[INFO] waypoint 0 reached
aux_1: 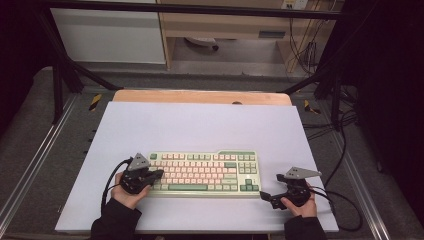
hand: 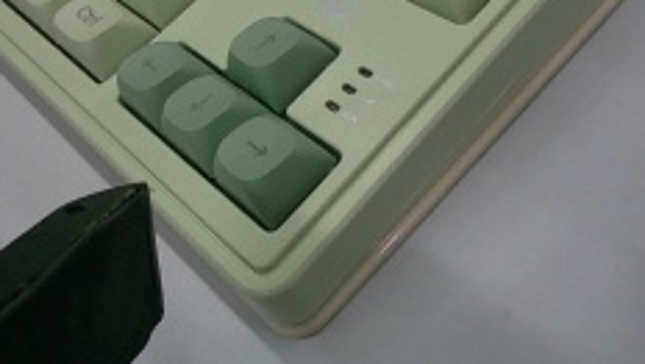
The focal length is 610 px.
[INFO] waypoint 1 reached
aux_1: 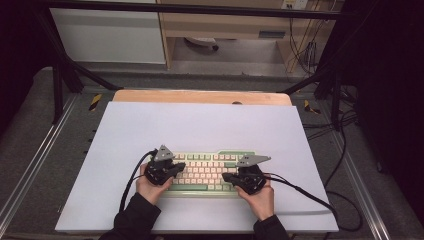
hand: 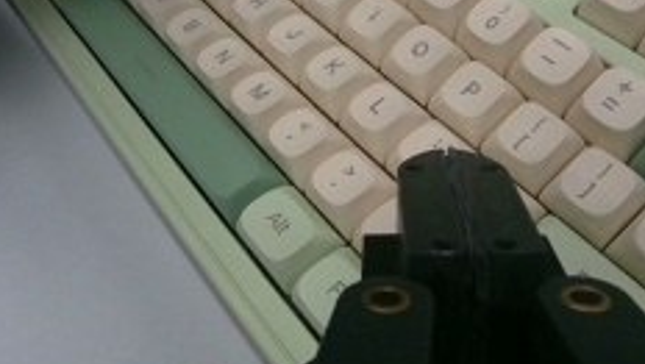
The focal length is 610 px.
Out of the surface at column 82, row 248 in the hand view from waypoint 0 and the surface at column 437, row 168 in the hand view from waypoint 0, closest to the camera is the surface at column 82, row 248 in the hand view from waypoint 0.
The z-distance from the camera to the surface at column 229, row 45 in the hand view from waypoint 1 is 17.7 centimetres.
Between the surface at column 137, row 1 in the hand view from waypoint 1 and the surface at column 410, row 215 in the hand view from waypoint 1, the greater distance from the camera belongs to the surface at column 137, row 1 in the hand view from waypoint 1.
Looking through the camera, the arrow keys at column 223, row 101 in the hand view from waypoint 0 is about 12.3 centimetres away.
